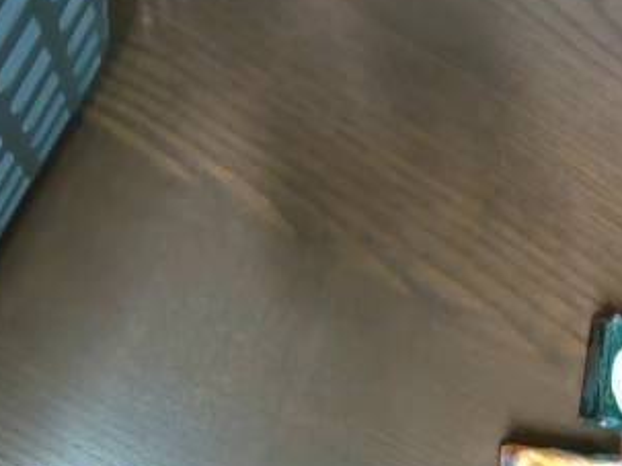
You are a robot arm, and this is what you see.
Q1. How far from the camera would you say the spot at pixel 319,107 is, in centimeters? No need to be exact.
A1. 39 centimeters

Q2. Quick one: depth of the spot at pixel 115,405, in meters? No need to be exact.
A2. 0.35 meters

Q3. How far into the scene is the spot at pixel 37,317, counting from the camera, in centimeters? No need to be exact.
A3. 35 centimeters

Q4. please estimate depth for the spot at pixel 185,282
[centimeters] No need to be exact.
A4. 36 centimeters

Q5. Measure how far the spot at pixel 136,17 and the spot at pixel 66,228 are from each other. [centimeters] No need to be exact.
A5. 12 centimeters

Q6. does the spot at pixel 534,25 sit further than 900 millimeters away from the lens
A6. no

